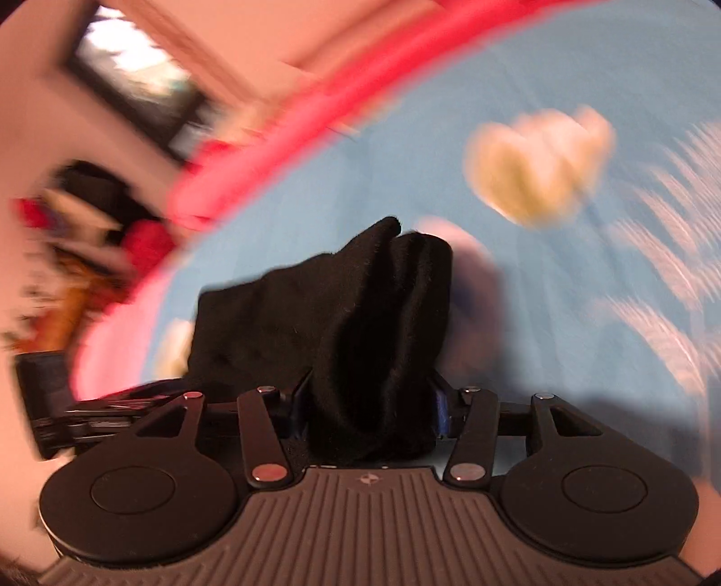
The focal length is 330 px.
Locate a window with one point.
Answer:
(134,76)

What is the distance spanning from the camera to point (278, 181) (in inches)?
23.24

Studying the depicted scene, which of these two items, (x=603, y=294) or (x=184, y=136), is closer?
(x=603, y=294)

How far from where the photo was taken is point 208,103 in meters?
1.663

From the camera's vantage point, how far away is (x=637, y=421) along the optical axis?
103 mm

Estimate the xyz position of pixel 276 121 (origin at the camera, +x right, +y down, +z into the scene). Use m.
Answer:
(-0.340, -0.654, 1.129)

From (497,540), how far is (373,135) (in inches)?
18.00

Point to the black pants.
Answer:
[373,325]

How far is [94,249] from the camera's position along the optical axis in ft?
6.084

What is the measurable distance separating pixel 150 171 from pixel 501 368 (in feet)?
8.013

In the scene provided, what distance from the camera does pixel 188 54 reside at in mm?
1213

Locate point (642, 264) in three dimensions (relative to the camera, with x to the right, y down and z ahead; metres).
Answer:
(0.145, -0.015, 0.133)

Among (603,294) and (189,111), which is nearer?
(603,294)

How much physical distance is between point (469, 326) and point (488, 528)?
6.09 inches

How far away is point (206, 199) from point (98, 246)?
156.7cm

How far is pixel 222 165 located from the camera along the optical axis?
1.214 m

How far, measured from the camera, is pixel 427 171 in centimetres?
30.3

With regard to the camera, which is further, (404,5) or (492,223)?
(404,5)

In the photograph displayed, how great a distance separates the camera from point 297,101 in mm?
1101
